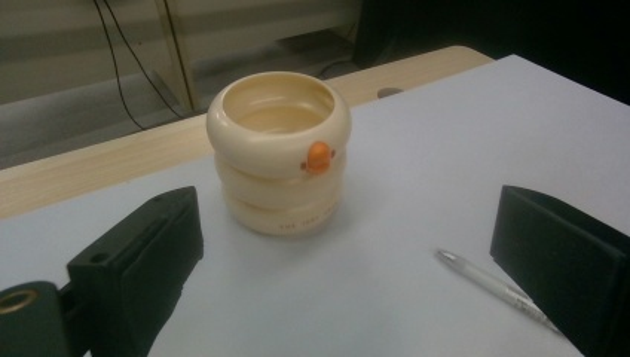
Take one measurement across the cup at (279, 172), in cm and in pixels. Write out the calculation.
Physical size ≈ 12.7 cm
Edge pixels: (279, 72), (279, 234)
Apparent size = 234 - 72 = 162 px
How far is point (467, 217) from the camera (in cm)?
29.0
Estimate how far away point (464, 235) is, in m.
0.28
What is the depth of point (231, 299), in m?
0.23
